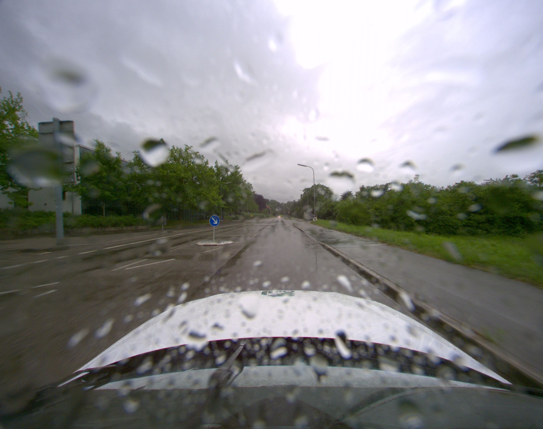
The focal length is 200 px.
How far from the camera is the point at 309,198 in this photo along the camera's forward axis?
7320cm

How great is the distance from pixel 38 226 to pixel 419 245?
28394 millimetres

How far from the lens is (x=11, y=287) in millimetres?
4444

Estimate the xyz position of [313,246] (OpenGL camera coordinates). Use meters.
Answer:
(1.75, -1.52, -9.28)

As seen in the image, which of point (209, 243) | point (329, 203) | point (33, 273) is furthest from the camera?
point (329, 203)

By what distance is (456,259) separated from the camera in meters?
5.27

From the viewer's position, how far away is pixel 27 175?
2032cm

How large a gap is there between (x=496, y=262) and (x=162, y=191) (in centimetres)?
3214

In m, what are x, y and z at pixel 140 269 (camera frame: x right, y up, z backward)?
(-3.83, -1.58, -5.75)

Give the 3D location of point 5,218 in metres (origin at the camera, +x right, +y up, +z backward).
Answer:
(-24.16, -0.46, -18.17)

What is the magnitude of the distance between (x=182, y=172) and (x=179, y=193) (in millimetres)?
4877

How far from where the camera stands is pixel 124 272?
18.3 feet

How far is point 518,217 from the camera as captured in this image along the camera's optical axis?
82.9 ft

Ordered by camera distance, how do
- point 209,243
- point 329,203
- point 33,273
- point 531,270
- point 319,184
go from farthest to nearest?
point 319,184 → point 329,203 → point 209,243 → point 33,273 → point 531,270

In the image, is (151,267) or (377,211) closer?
(151,267)

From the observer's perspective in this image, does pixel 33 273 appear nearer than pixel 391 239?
Yes

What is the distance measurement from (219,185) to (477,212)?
4540 centimetres

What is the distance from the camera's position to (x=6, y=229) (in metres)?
17.4

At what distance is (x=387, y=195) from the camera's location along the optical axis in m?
27.3

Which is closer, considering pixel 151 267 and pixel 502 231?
pixel 151 267

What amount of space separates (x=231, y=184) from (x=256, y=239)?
40.2 meters

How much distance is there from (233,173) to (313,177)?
2741 cm

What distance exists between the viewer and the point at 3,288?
4.38 metres
